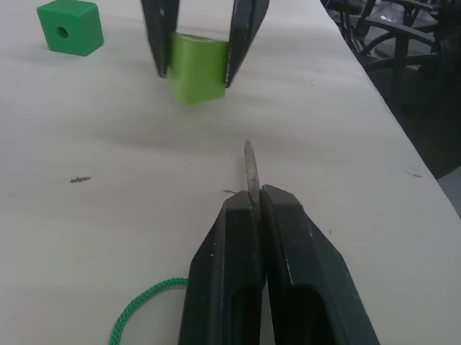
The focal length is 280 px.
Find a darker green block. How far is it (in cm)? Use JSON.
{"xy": [68, 27], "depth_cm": 18.9}
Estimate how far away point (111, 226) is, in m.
0.100
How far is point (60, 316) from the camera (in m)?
0.077
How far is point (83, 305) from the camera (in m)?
0.080
